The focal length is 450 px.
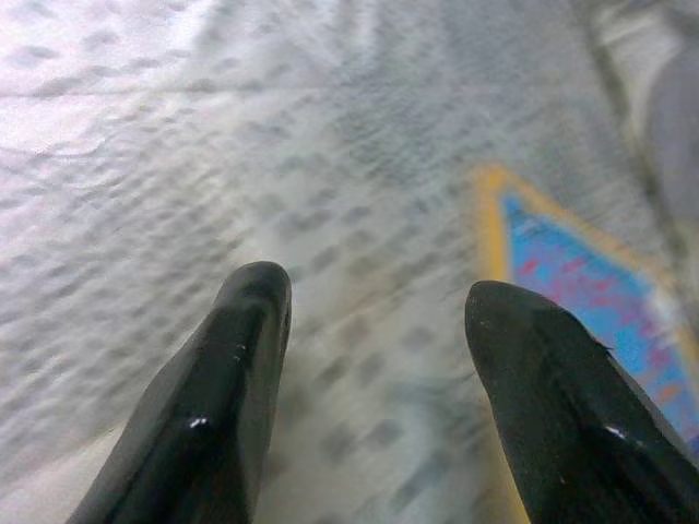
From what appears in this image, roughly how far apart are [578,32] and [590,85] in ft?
0.425

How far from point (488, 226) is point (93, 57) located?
0.161 metres

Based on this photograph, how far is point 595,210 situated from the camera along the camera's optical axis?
268mm

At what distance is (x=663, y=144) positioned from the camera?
0.386 meters

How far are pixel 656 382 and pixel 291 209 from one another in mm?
182

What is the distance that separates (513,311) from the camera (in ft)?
0.264

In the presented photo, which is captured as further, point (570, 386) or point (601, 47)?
point (601, 47)

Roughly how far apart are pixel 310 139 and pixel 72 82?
0.078 metres

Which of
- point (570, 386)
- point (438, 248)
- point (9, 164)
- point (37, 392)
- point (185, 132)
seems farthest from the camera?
point (438, 248)

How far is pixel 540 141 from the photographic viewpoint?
278mm

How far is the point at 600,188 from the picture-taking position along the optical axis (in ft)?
0.953

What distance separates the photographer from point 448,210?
0.614 feet

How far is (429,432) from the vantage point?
12.7cm

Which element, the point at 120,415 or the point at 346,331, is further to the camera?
the point at 346,331

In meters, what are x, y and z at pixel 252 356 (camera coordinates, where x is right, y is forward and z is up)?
(-0.015, 0.066, -0.014)

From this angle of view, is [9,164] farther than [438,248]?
No

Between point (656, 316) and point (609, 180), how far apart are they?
113 mm

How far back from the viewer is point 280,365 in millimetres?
93

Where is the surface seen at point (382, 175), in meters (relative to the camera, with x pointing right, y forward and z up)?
(0.012, 0.178, 0.035)

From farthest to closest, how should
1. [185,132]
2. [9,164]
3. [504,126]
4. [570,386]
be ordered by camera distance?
[504,126], [185,132], [9,164], [570,386]

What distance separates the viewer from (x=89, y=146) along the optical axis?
0.124m

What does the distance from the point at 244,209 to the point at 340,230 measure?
0.109 ft

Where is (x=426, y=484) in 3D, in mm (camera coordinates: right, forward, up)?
(20, 119, -59)
